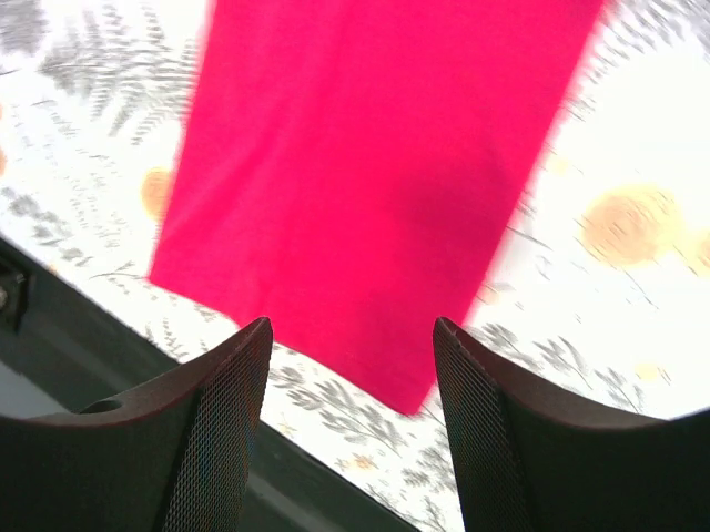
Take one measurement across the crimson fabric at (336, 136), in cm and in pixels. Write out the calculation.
Actual size ~ 20.6 cm
Endpoints: (199, 78), (512, 211)
Apparent size = sqrt((512 - 199)**2 + (211 - 78)**2) = 340 px
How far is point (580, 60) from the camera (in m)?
0.202
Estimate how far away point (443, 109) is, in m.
0.225
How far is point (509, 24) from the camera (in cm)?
20.6
